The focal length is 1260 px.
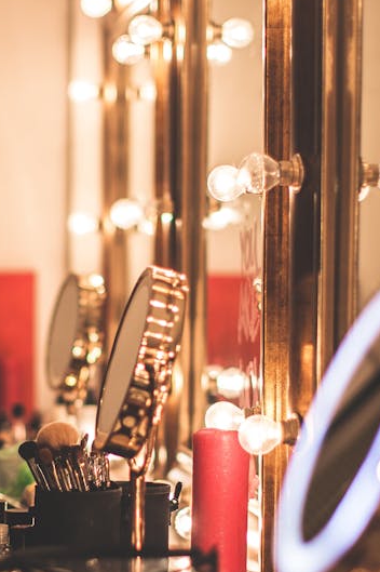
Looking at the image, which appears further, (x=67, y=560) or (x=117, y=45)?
(x=117, y=45)

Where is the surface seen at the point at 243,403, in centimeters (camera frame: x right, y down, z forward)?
(10, 23, 241)

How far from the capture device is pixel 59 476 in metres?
1.90

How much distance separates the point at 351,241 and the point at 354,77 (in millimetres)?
240

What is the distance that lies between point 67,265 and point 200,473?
2465 mm

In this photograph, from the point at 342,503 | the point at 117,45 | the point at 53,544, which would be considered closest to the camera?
the point at 342,503

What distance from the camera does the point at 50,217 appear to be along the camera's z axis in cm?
432

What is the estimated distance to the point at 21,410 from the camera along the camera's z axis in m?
3.66

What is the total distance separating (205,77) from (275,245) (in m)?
0.95

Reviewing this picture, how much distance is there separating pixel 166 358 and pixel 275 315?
0.29 m

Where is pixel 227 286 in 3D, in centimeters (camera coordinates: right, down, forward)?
(8, 0, 263)

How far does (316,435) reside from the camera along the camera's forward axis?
1.48 meters

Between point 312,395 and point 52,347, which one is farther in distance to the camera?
point 52,347

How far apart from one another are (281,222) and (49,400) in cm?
237

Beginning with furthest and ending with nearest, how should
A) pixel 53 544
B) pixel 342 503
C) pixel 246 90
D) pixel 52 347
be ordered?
pixel 52 347 > pixel 246 90 > pixel 53 544 > pixel 342 503

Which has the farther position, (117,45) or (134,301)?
(117,45)

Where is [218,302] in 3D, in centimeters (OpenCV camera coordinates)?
(6, 4, 272)

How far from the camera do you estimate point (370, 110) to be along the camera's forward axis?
6.33 feet

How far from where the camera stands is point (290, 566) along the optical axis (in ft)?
4.81

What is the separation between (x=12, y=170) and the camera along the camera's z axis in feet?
14.1

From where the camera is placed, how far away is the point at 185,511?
2.17 m

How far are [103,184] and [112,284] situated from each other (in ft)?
1.55

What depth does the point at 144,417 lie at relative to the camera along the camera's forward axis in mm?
1753
